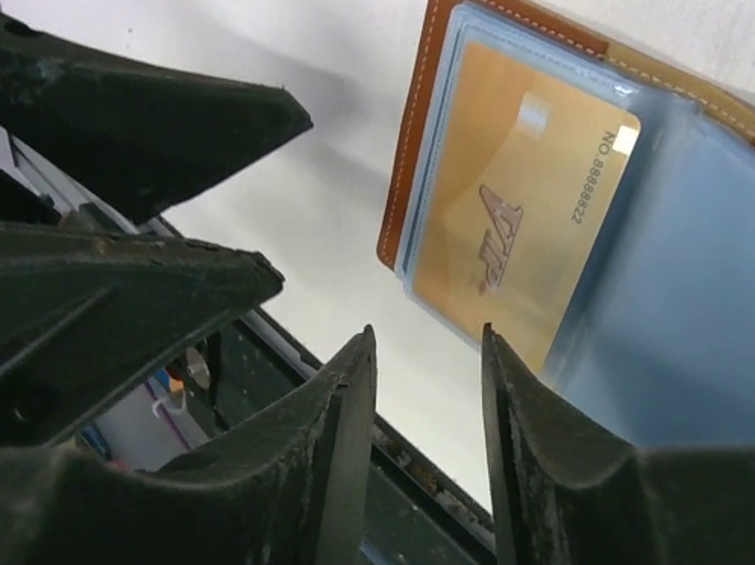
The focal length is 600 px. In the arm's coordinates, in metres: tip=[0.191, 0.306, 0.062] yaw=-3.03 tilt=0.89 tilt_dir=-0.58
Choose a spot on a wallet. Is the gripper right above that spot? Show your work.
Wallet: pixel (693, 277)
Going straight down, the gripper lands at: (514, 306)
Offset right in the picture ≈ 0.052 m
Offset up in the picture ≈ 0.023 m
Picture right, in the arm's axes = (cos(yaw), sin(yaw)) = (cos(-3.03), sin(-3.03)) = (-0.994, -0.111)
Picture up, in the arm's axes = (-sin(yaw), cos(yaw)) = (0.111, -0.994)
Move = offset right × picture right + offset up × picture up = 0.052 × (-0.994, -0.111) + 0.023 × (0.111, -0.994) = (-0.049, -0.029) m
Goal = tip + move = (0.191, 0.306) + (-0.049, -0.029) = (0.142, 0.277) m
Distance to move = √((-0.049)² + (-0.029)²) = 0.057 m
Lined up (within 0.02 m)? 0.057 ≥ 0.02, so no
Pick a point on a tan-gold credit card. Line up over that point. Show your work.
Tan-gold credit card: pixel (534, 149)
Going straight down, the gripper lands at: (514, 306)
Offset right in the picture ≈ 0.006 m
Offset up in the picture ≈ 0.046 m
Picture right, in the arm's axes = (cos(yaw), sin(yaw)) = (cos(-3.03), sin(-3.03)) = (-0.994, -0.111)
Picture up, in the arm's axes = (-sin(yaw), cos(yaw)) = (0.111, -0.994)
Move = offset right × picture right + offset up × picture up = 0.006 × (-0.994, -0.111) + 0.046 × (0.111, -0.994) = (-0.001, -0.046) m
Goal = tip + move = (0.191, 0.306) + (-0.001, -0.046) = (0.190, 0.260) m
Distance to move = √((-0.001)² + (-0.046)²) = 0.046 m
Lined up to begin with (within 0.02 m)? 0.046 ≥ 0.02, so no
